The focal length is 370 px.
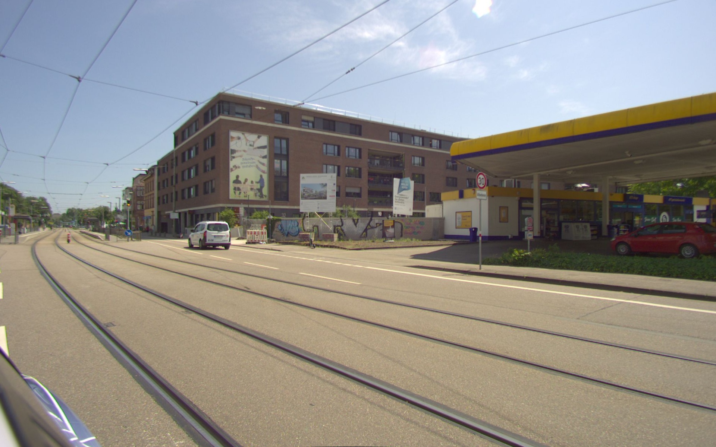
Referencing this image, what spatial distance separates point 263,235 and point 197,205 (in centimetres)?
2718

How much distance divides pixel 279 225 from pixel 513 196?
18.3 metres

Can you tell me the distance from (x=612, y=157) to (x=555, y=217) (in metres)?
8.64

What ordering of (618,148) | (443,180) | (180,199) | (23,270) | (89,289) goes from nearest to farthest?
(89,289) < (23,270) < (618,148) < (180,199) < (443,180)

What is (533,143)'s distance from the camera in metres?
16.3

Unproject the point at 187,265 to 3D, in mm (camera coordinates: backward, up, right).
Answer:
(-13573, -1537, -6002)

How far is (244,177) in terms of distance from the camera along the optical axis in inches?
1851

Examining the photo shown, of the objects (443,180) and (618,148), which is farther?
(443,180)

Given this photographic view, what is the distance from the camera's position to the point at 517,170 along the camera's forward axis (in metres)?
24.1

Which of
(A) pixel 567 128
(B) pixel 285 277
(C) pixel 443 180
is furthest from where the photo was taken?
(C) pixel 443 180

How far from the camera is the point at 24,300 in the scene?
7.12m

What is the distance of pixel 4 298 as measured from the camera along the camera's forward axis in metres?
7.29

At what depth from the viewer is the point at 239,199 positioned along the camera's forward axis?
153 feet

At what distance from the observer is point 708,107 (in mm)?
11970

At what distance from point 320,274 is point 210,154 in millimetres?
42460

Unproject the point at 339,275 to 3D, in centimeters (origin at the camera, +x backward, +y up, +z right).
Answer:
(-1122, -155, -38)

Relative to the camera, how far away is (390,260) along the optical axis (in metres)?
16.8

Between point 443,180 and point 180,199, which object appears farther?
point 443,180

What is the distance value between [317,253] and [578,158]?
1506 cm

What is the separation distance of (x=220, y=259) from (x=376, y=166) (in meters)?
44.5

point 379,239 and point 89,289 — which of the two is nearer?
point 89,289

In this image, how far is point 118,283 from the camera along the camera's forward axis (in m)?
9.26

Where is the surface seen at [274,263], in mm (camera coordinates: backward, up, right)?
(-14534, -1565, -3049)
